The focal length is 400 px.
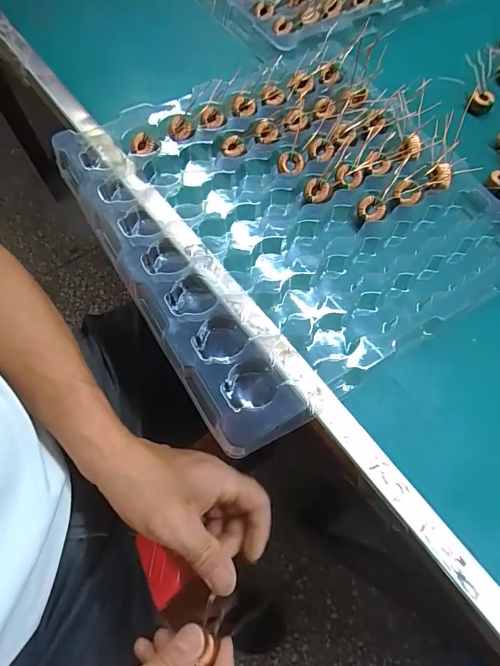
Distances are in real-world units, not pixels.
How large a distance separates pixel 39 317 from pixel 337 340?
23.6 cm

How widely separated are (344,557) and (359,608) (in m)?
0.10

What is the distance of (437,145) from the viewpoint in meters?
0.34

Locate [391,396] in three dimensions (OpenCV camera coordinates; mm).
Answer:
(96, 43, 269)

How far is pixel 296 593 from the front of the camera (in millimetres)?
825

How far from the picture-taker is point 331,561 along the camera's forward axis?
0.84 meters

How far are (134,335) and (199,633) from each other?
0.31m

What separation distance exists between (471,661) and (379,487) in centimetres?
80.5

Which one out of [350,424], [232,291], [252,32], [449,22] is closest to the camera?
[350,424]

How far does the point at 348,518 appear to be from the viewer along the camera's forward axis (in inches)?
33.34

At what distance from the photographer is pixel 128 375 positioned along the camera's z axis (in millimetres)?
494

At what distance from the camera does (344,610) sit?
0.81m

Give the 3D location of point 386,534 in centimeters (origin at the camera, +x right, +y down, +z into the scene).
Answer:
(28.7, 42.2, 83.5)

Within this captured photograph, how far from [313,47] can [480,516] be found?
0.43 metres

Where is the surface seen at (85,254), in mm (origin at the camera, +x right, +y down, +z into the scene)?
(-479, -227, 1159)

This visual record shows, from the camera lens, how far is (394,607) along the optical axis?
81.1 centimetres

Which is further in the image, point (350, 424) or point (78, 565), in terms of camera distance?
point (78, 565)

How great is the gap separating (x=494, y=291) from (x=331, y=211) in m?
0.14

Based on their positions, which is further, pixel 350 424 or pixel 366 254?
pixel 366 254

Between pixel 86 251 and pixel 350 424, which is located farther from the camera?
pixel 86 251

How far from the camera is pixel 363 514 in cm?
84.2

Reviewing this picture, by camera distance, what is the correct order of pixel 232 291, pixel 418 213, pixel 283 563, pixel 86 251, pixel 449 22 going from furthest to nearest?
1. pixel 86 251
2. pixel 283 563
3. pixel 449 22
4. pixel 418 213
5. pixel 232 291

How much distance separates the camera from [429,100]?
0.35m
